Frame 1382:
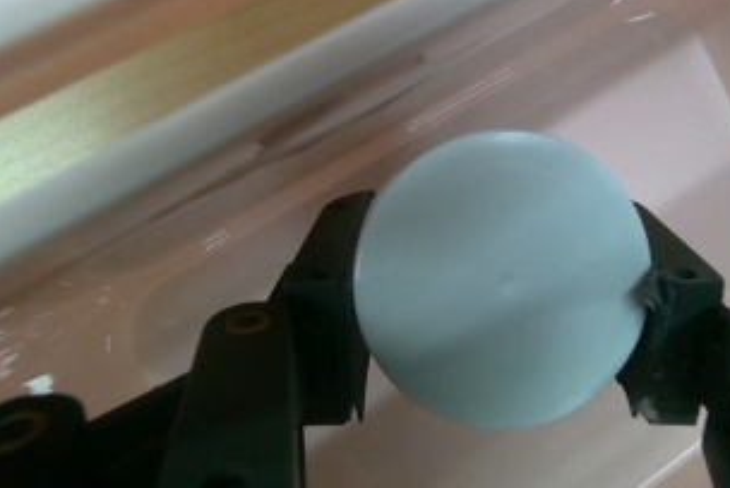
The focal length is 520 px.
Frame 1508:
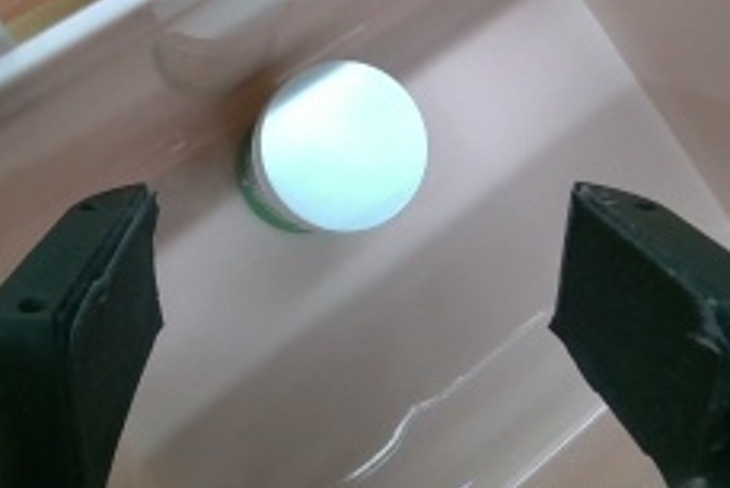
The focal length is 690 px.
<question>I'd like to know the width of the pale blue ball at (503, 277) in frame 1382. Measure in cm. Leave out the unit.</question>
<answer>4.3</answer>
